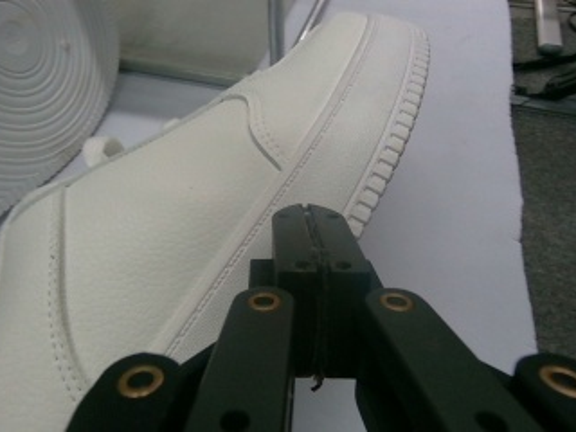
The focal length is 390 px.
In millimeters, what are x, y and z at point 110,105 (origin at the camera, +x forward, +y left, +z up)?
(290, 135, 84)

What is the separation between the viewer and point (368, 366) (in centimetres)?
7.3

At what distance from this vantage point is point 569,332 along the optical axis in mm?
816

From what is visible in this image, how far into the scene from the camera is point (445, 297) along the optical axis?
0.20m

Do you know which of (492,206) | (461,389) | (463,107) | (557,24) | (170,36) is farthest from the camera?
(557,24)

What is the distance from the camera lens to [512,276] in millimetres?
207

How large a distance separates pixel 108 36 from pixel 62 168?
3.85 inches

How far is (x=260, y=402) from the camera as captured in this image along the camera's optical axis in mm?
51

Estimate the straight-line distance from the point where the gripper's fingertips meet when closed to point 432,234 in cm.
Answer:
13.3

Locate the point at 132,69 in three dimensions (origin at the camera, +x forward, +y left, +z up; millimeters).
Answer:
(311, 126, 119)

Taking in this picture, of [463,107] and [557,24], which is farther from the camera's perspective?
[557,24]

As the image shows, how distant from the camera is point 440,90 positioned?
11.35 inches

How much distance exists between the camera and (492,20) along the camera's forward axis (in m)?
0.34

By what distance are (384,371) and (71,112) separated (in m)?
0.26

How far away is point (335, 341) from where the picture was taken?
79 millimetres

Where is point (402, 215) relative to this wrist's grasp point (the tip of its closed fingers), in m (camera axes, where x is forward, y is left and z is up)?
(0.116, -0.062, 0.007)

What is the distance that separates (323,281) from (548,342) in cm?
92.2

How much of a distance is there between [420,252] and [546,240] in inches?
34.96

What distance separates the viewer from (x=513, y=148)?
0.25 m

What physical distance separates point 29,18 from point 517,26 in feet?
5.36

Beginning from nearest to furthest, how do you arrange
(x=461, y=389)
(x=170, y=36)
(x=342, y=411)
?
(x=461, y=389)
(x=342, y=411)
(x=170, y=36)

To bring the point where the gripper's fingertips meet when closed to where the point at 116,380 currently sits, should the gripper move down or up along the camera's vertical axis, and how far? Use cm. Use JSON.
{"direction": "down", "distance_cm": 1.7}

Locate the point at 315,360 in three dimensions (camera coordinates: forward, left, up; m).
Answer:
(0.078, -0.006, -0.029)

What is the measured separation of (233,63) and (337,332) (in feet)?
0.92

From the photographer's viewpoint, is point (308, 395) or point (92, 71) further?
point (92, 71)

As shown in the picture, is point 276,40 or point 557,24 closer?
point 276,40

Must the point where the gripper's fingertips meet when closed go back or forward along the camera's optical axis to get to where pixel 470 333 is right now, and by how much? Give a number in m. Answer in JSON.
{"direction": "forward", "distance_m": 0.078}
